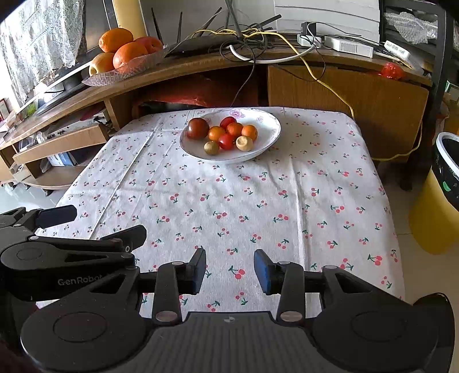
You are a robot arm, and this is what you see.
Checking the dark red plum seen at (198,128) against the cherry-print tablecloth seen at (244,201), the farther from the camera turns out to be the dark red plum.
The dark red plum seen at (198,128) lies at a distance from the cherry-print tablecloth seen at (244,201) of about 0.172 metres.
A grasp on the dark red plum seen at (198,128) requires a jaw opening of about 0.039 metres.
